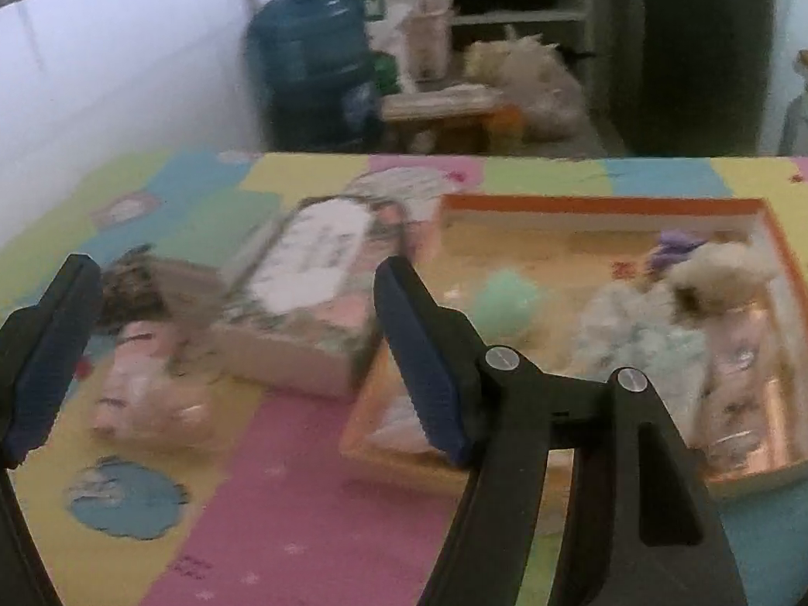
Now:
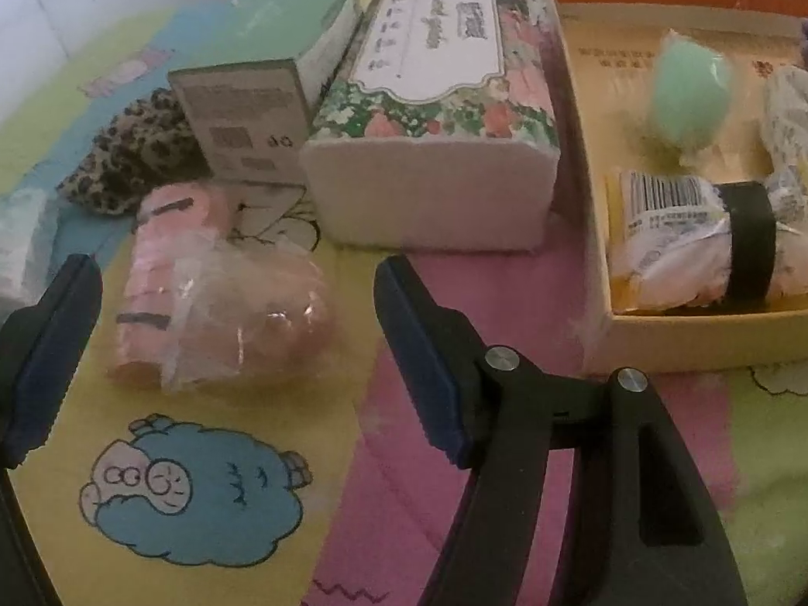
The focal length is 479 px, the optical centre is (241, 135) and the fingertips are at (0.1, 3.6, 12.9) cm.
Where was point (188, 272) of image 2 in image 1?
[140, 382]
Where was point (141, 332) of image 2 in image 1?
[110, 409]
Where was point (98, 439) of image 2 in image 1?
[78, 465]
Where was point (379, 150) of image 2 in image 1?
[248, 337]
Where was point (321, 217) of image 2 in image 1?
[224, 361]
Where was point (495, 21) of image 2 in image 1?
[355, 252]
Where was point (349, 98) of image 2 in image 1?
[242, 300]
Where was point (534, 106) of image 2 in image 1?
[342, 325]
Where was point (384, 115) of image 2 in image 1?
[254, 317]
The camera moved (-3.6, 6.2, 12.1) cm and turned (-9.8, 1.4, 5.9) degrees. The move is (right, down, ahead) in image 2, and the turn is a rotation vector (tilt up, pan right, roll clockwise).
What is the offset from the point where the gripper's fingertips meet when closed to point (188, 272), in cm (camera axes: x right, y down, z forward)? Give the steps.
Same point in image 1: (140, 382)
Lens distortion: too large to triangulate
Estimated depth ≈ 14.4 cm
Right of the camera = (x − centre x) × depth / focal length = (188 − 241) × 14.4 / 479 = -1.6 cm
Down from the camera = (y − centre y) × depth / focal length = (272 − 135) × 14.4 / 479 = 4.1 cm
Offset = (right, down, depth) − fingertips = (-1.6, 4.1, 14.4) − (0.1, 3.6, 12.9) = (-1.7, 0.5, 1.5) cm
If I closed now, would that point be between the fingertips? maybe
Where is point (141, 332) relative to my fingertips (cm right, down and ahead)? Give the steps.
Same point in image 1: (110, 409)
Lens distortion: too large to triangulate
Estimated depth ≈ 15.9 cm
Right of the camera ≈ -3.6 cm
Down from the camera ≈ 7.1 cm
Offset = (right, down, depth) − fingertips = (-3.6, 7.1, 15.9) − (0.1, 3.6, 12.9) = (-3.7, 3.5, 3.0) cm
If I closed now, would that point be between the fingertips? no
